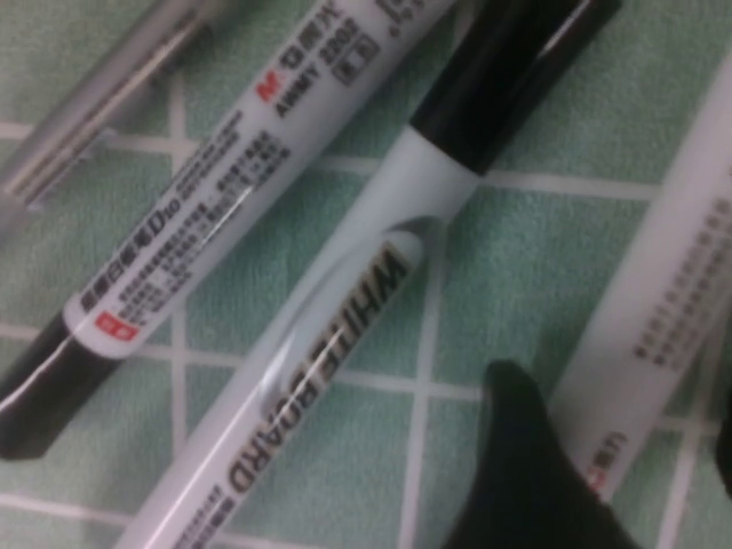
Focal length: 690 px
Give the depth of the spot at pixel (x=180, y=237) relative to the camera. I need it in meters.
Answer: 0.111
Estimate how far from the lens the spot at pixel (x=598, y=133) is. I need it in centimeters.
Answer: 11.5
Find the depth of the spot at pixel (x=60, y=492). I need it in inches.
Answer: 5.9
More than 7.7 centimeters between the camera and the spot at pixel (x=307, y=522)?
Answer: yes
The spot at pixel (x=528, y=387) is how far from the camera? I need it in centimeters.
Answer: 10.1
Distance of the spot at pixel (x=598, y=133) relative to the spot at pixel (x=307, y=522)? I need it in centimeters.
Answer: 9.5
